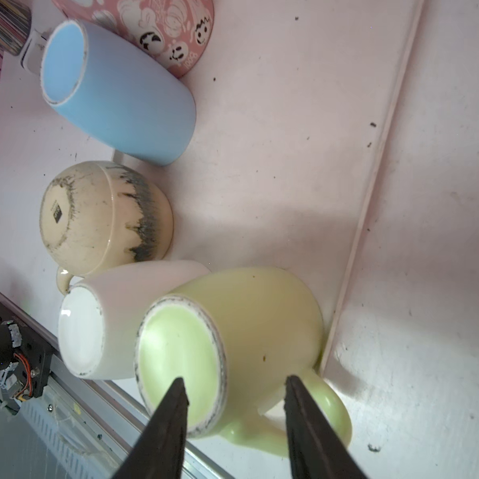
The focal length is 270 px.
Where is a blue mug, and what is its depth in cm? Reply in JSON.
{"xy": [107, 85], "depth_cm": 18.7}
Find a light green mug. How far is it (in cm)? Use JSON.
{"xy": [232, 333], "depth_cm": 11.5}
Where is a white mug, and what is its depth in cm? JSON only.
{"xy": [104, 305], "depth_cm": 15.8}
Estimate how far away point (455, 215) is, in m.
0.155
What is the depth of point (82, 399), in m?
0.329
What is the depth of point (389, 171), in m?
0.171
